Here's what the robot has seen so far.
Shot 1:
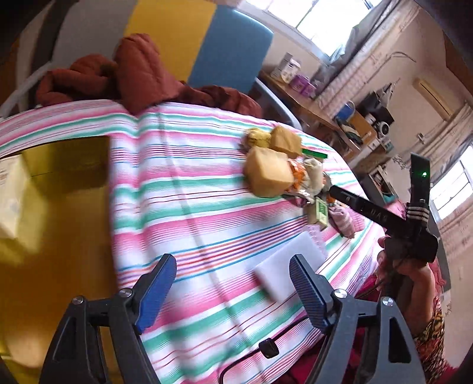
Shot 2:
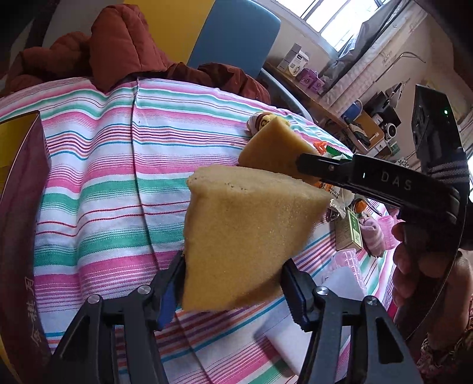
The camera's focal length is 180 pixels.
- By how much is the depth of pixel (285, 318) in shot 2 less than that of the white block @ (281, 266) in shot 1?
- 9 cm
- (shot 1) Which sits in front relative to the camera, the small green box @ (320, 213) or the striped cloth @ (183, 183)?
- The striped cloth
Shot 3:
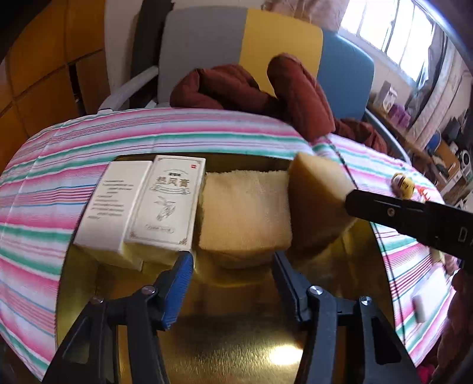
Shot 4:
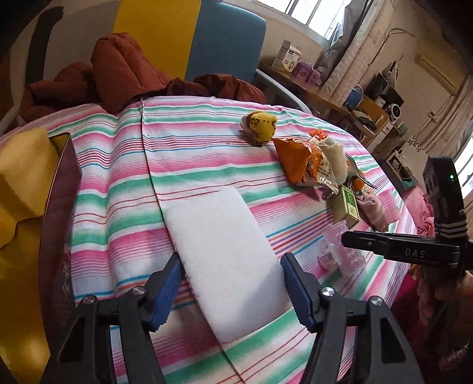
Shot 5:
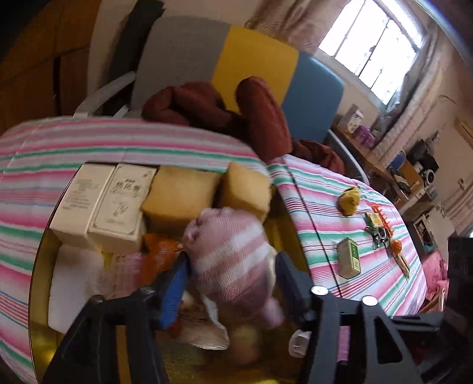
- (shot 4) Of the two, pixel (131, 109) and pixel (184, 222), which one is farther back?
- Pixel (131, 109)
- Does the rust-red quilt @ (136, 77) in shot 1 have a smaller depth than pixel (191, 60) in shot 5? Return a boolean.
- True
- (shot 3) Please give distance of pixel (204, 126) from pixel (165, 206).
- 22 cm
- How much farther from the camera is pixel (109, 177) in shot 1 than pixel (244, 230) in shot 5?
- 8 cm
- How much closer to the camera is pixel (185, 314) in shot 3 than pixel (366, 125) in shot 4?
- 112 cm
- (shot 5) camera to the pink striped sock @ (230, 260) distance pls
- 10 cm
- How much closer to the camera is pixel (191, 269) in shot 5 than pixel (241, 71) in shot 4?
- 64 cm
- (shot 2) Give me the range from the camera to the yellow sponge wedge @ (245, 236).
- 9 cm
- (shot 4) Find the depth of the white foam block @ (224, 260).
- 10 cm
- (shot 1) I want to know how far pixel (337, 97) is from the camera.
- 119 cm
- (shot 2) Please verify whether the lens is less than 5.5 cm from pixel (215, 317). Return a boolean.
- False
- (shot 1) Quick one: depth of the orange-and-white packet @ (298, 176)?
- 31 cm
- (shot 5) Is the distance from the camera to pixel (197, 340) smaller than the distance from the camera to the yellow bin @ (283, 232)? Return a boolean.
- True
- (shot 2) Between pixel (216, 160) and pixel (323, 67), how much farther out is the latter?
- 85 cm
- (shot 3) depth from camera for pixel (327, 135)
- 35 cm
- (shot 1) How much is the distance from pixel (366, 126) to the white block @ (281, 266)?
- 228 cm
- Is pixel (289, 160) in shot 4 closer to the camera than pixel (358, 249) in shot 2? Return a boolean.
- False
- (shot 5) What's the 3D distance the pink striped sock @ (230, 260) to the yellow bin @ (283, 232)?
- 13 cm
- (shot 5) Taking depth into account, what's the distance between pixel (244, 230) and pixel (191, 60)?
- 86 cm
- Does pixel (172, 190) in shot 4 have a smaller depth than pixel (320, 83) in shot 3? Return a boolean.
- True
